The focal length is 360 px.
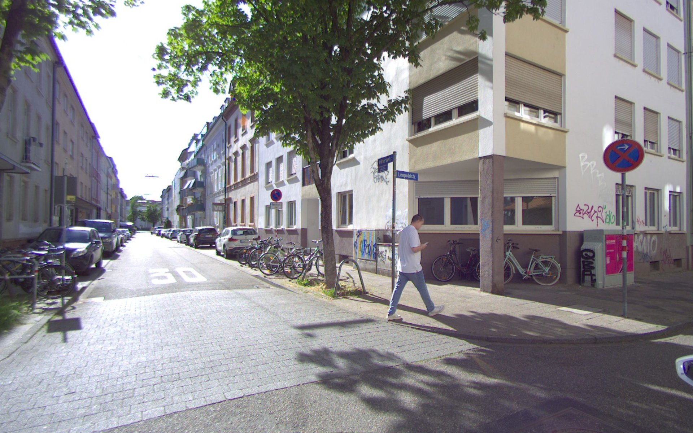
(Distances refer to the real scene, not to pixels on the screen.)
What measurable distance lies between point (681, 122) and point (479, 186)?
11.9 metres

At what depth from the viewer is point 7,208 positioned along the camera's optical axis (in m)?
16.0

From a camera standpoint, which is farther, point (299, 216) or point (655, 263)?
point (299, 216)

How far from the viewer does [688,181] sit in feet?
46.2

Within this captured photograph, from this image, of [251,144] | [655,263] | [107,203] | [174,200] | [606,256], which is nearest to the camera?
[606,256]

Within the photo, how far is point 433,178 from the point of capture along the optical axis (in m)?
10.7

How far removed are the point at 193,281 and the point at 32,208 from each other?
17.3 m

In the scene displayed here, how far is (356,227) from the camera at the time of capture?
12.3 metres

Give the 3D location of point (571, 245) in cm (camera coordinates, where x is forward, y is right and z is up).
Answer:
(981, 613, -71)

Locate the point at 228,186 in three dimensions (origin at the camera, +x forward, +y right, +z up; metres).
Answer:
(32.00, -10.89, 2.84)

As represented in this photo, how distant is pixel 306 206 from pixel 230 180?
51.2 ft

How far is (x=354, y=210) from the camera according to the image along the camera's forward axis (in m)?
13.2

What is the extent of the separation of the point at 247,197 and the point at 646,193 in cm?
2289

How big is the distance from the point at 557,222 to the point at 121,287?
11490 mm

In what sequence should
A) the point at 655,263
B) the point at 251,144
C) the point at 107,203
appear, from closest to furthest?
the point at 655,263, the point at 251,144, the point at 107,203

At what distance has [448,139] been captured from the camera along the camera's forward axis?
920 centimetres

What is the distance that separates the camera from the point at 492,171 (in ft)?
26.9

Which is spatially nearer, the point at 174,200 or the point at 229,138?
the point at 229,138

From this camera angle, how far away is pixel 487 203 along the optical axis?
8.19 m

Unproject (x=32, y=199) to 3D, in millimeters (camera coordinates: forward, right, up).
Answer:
(19857, -17698, 1051)

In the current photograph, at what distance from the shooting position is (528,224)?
10.1m

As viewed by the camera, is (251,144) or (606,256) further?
(251,144)

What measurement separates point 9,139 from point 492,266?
20.3 metres
